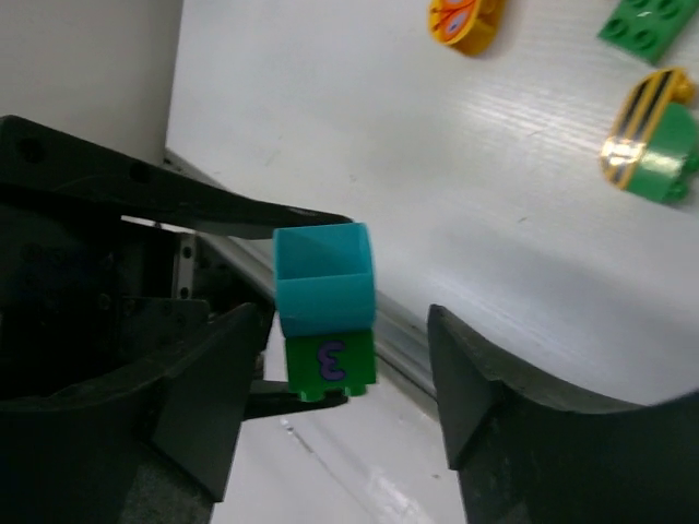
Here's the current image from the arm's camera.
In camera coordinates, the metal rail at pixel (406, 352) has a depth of 375mm.
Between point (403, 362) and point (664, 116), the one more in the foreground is point (664, 116).
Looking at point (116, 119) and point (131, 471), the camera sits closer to point (131, 471).
